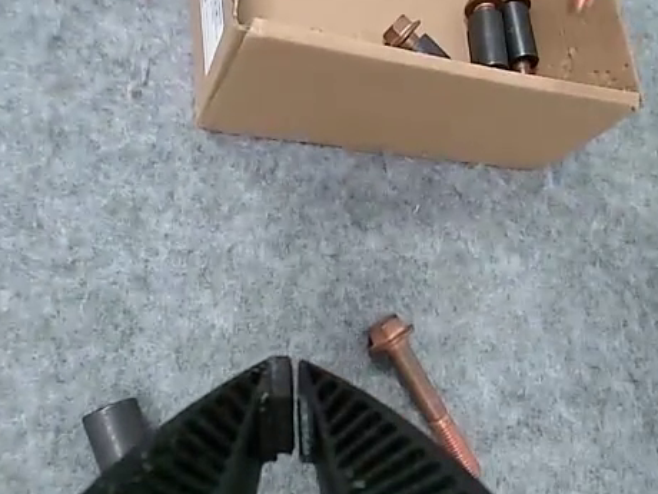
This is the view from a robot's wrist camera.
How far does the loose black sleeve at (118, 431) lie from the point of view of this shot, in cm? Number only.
21.2
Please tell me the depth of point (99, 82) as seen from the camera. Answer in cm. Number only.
26.6
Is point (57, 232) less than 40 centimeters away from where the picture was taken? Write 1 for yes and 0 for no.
1
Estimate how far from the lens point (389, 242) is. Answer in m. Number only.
0.291
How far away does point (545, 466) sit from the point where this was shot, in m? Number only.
0.277
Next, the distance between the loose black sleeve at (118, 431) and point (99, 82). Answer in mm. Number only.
141
